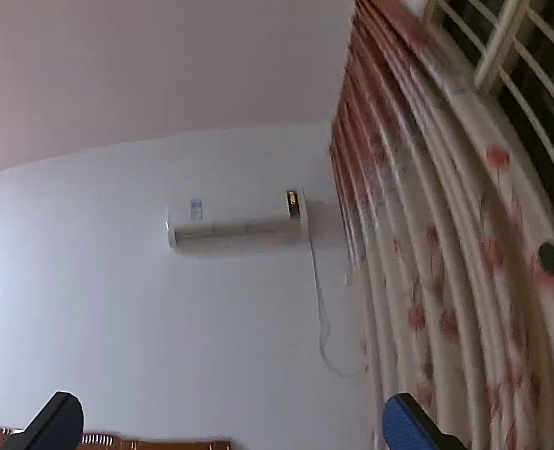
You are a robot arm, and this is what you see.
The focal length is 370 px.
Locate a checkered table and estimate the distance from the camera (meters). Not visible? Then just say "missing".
missing
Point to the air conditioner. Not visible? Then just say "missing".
(x=239, y=226)
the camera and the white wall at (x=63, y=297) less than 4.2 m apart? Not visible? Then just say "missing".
yes
